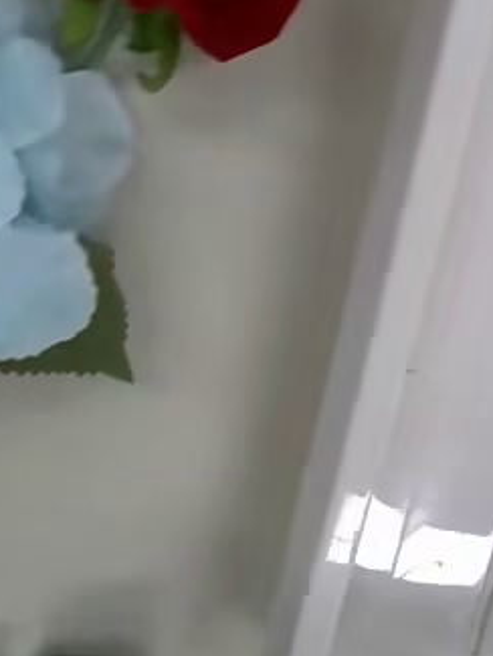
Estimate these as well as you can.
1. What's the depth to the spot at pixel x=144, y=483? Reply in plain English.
Estimated at 11.2 inches.
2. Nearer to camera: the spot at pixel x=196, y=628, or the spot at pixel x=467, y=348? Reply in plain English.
The spot at pixel x=467, y=348 is closer.
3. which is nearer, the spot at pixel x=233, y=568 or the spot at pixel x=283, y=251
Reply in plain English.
The spot at pixel x=283, y=251 is nearer the lens.
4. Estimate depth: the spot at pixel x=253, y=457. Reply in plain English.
11.1 inches.
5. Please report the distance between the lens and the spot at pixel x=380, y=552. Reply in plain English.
Its depth is about 11.3 inches.
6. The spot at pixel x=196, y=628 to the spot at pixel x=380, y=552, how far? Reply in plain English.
Roughly 2.9 inches.
